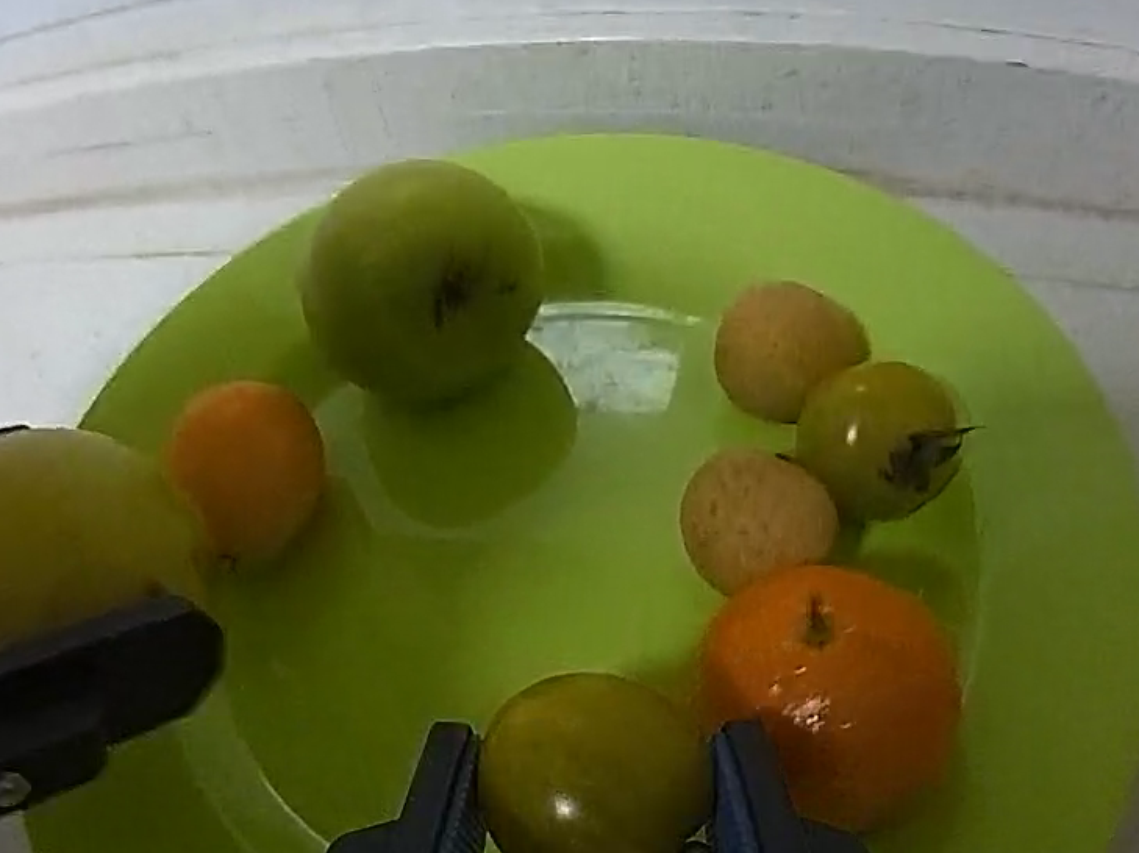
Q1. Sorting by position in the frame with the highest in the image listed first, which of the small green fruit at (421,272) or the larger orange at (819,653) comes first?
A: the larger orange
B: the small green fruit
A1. B

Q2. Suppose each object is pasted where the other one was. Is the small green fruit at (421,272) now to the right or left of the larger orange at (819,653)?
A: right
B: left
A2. A

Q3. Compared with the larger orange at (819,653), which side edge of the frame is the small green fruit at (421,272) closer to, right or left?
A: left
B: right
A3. A

